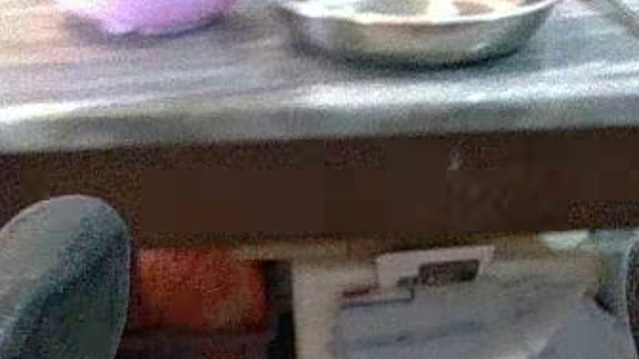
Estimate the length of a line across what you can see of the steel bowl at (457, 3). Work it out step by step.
Physical size ≈ 13.1 cm
Edge pixels: (275, 3), (556, 3)
Size in the image = 556 - 275 = 281 px
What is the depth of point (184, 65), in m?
0.378
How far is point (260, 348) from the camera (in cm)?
103.8
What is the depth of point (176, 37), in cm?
41.1
